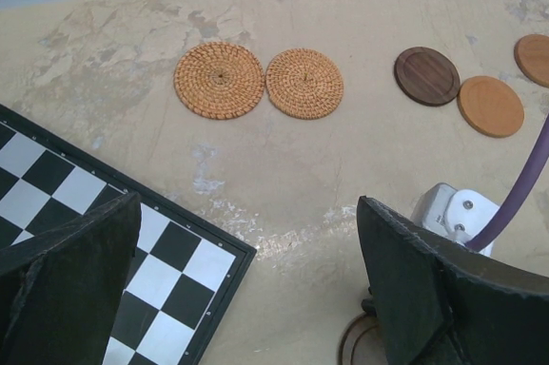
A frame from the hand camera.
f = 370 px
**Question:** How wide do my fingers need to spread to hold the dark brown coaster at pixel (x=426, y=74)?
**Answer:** Something like 0.090 meters.

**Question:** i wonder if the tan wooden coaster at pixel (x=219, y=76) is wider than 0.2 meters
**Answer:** No.

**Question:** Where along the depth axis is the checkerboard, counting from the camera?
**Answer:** It's about 0.347 meters away.

